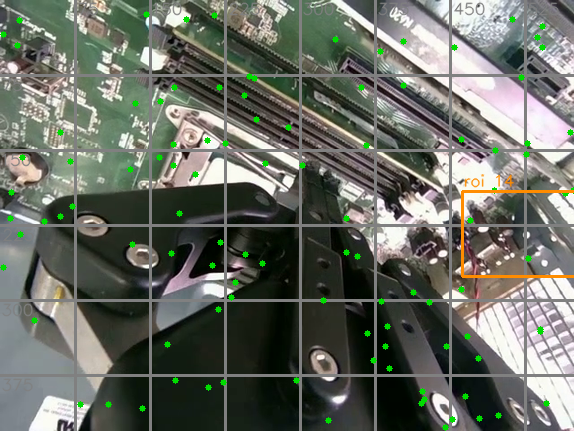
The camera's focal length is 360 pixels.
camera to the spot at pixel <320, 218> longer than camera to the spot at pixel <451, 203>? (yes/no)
no

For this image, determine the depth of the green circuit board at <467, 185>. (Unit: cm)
20.2 cm

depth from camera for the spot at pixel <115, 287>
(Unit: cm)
6.7 cm

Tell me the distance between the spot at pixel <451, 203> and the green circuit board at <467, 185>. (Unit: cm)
1.4 cm

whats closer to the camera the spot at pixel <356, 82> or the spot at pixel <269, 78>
the spot at pixel <269, 78>

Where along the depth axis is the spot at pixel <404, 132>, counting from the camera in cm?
18.4 cm

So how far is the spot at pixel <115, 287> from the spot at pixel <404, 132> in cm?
16.0 cm

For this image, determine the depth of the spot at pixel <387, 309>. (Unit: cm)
8.4 cm

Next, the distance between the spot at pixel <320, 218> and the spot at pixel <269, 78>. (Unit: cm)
6.2 cm

